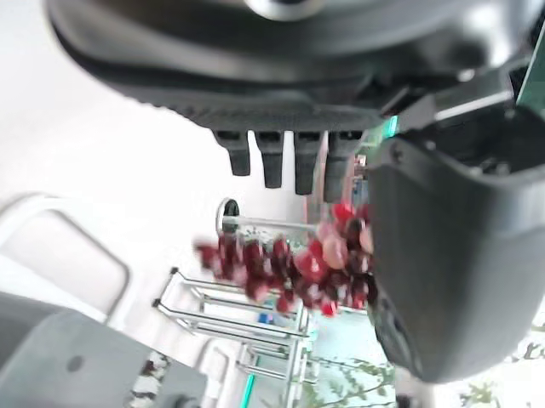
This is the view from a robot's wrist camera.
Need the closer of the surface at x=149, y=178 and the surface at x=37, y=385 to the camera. The surface at x=37, y=385.
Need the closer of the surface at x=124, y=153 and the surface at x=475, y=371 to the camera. The surface at x=475, y=371.
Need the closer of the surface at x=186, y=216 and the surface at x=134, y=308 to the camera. The surface at x=134, y=308.
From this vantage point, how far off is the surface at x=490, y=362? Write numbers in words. Seventy-one millimetres.
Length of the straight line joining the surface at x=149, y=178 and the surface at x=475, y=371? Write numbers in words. One thousand one hundred fifty-eight millimetres.
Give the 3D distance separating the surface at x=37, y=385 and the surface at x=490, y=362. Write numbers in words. Five hundred forty-two millimetres.
